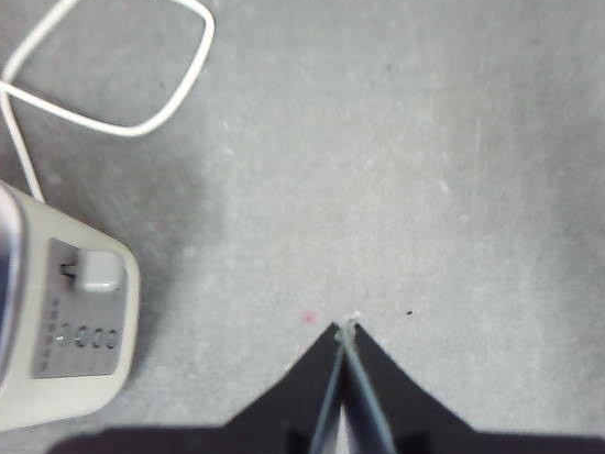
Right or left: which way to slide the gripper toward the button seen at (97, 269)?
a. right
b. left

b

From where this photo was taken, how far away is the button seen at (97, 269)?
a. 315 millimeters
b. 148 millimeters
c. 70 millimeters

a

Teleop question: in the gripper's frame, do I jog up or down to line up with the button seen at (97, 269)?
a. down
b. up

a

